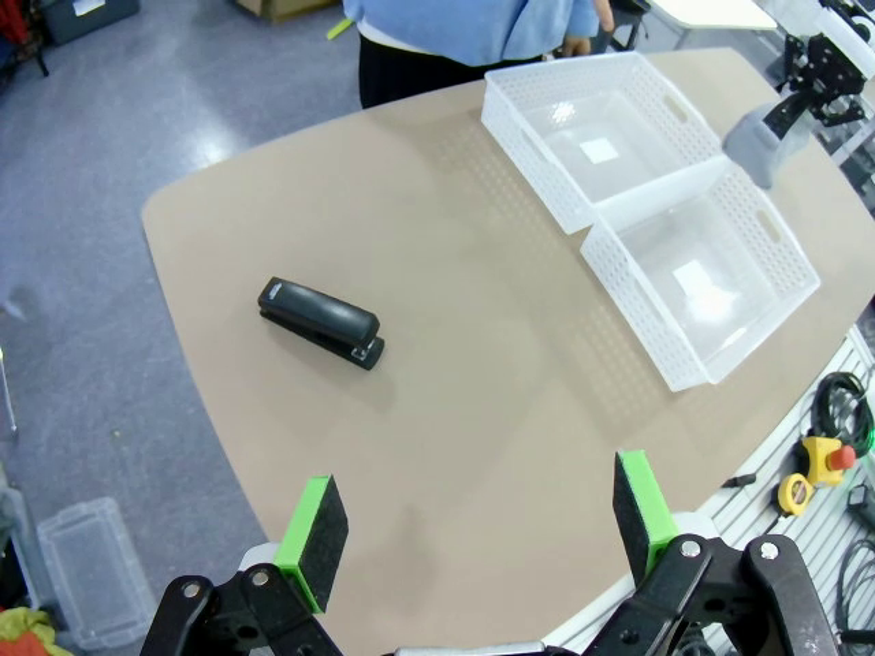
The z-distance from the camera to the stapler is 41 cm.
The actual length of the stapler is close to 12 cm.
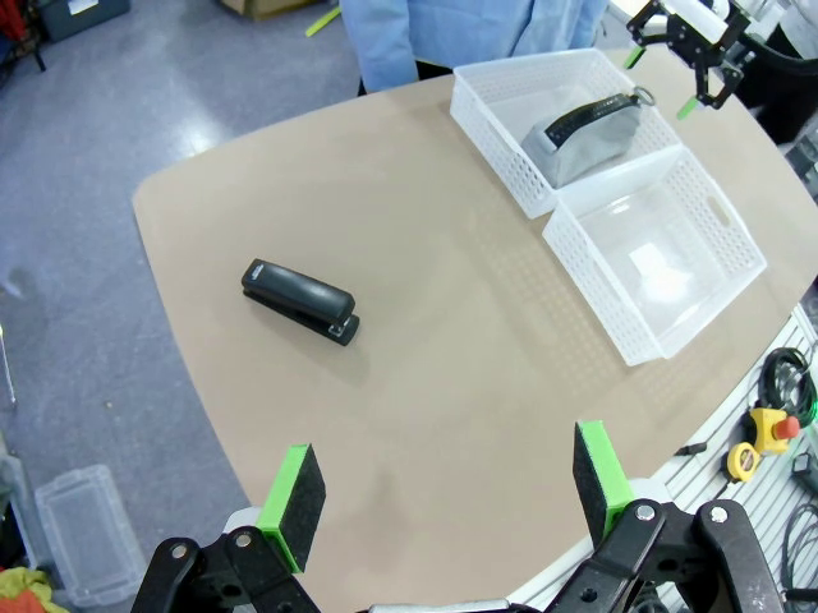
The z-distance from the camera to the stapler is 41 cm.
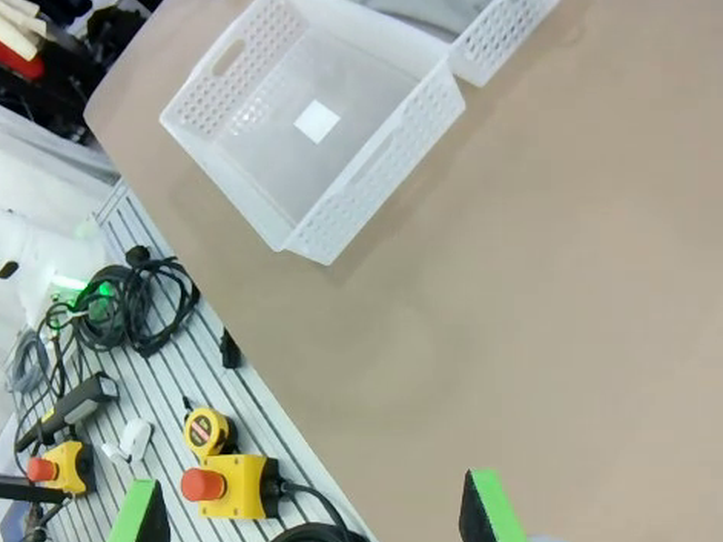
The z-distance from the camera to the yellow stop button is 60 cm.
